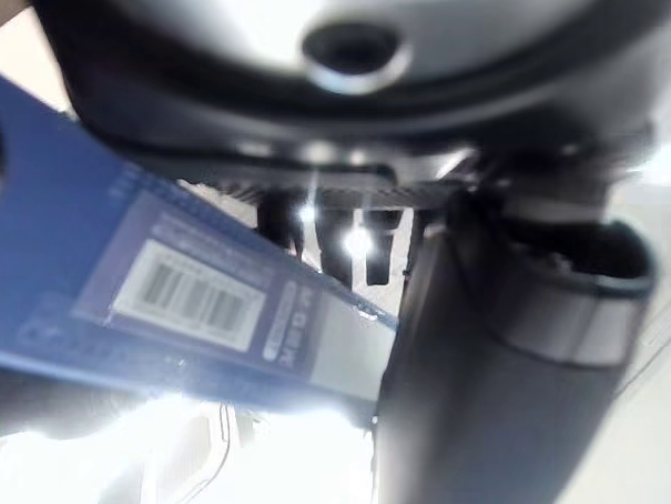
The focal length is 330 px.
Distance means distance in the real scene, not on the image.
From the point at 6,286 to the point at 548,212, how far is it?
0.272 feet

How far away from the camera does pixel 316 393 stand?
8.1cm

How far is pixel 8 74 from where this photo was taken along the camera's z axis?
33.6cm

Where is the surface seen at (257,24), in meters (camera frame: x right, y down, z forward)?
(-0.009, -0.028, 0.044)

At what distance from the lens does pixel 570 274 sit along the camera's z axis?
0.149 ft

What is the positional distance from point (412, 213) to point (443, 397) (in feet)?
0.158

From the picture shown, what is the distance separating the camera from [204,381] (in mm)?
67

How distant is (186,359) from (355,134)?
0.051 meters

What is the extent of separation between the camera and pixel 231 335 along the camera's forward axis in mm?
71

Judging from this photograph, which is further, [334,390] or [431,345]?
[334,390]

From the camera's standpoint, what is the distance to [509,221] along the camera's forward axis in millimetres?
53

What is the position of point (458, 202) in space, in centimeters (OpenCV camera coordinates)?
(2.2, -0.9, 6.0)

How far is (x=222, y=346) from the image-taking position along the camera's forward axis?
70 millimetres

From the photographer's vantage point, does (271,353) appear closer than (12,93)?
No

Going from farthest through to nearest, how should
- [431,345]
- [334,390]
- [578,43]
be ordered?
[334,390] → [431,345] → [578,43]

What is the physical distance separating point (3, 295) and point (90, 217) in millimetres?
16

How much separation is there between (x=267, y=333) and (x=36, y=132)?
53mm

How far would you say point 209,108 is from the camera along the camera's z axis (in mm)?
52

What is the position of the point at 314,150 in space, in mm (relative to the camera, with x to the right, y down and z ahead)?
(-3, -16, 56)

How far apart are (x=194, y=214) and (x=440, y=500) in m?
0.079

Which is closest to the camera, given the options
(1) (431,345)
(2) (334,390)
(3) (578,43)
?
(3) (578,43)

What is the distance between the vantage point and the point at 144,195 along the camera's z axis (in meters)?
0.064

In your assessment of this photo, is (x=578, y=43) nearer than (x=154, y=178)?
Yes
